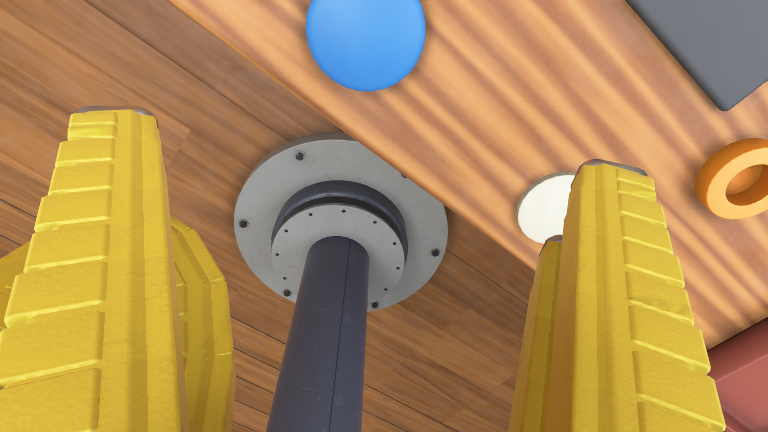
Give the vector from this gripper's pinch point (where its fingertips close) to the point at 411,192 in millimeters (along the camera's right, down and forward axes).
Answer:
(70, -49, 942)

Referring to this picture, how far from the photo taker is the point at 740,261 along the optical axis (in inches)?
13.30

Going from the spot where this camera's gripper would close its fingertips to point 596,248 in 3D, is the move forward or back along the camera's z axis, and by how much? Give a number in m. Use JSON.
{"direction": "back", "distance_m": 0.043}

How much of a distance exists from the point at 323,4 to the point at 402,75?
0.180 feet

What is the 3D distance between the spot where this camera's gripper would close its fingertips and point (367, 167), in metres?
0.913

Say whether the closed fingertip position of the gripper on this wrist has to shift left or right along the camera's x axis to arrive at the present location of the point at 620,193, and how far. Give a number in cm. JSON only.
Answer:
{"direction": "right", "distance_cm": 6.7}

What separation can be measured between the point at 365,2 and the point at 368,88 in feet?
0.146

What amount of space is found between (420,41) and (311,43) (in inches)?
2.29

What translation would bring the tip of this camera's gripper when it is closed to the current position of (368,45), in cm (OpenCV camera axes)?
(-0.4, -8.3, 9.7)

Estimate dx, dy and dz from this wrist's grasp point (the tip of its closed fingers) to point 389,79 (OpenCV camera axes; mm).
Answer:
(8, -68, 107)

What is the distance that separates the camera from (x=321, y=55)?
247 mm

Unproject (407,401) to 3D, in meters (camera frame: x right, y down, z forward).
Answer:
(0.083, 0.653, 1.614)

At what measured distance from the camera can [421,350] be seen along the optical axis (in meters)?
1.466

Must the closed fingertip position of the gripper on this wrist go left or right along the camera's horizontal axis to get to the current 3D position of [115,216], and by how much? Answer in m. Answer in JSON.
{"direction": "left", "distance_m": 0.047}

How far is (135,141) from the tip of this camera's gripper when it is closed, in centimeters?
6.7

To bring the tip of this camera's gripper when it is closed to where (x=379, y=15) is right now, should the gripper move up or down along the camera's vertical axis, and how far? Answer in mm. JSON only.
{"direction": "up", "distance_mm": 96}

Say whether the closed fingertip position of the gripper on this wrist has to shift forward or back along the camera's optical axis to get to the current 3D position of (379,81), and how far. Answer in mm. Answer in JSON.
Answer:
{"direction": "forward", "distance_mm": 108}

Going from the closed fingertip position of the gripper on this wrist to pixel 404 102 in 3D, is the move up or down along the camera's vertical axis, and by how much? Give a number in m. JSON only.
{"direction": "up", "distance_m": 0.060}

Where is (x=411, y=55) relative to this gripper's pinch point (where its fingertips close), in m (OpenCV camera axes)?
(0.019, -0.079, 0.100)

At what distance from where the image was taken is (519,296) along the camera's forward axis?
4.377 ft
